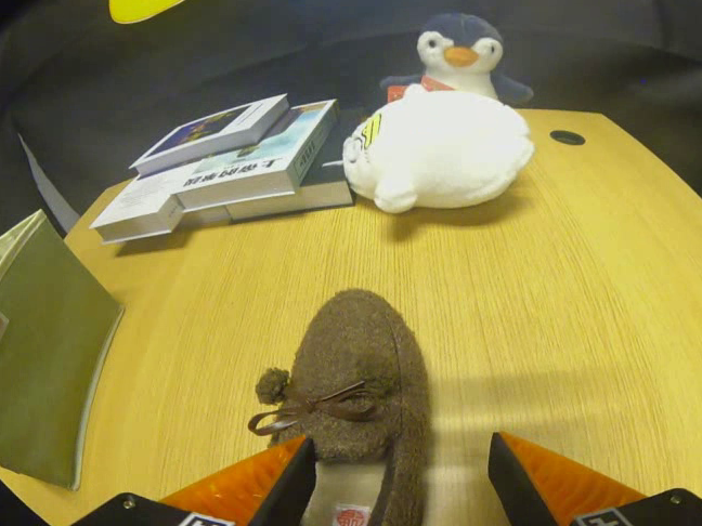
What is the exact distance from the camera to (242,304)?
1.069 ft

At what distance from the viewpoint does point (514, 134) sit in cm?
28.9

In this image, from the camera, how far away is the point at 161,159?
0.468 m

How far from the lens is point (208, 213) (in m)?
0.429

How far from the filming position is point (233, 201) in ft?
1.315

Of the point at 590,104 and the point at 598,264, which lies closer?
the point at 598,264

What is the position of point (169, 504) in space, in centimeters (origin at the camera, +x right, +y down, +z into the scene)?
(-6.1, 8.1, 7.4)

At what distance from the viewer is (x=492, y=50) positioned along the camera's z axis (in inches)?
12.44

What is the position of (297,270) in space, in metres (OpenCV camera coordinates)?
(-0.052, 0.007, 0.342)

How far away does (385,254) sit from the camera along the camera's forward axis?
32.6 centimetres

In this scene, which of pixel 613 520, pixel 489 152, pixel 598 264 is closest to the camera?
pixel 613 520

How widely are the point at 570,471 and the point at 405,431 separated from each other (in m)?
0.098

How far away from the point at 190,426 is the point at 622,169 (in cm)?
58.1

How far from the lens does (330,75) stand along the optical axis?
624mm

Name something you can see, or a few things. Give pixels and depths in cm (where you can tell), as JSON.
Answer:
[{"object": "white plush toy", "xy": [441, 157], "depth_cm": 30.1}, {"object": "olive-green fabric storage box", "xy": [24, 357]}, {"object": "brown fuzzy shoe", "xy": [360, 379], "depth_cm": 18.3}, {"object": "penguin plush", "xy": [459, 54], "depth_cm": 32.7}, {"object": "wooden table", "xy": [598, 314], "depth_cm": 22.0}]

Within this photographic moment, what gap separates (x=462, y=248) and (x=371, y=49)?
539mm

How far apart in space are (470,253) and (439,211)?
0.076 m

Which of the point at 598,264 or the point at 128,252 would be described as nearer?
the point at 598,264
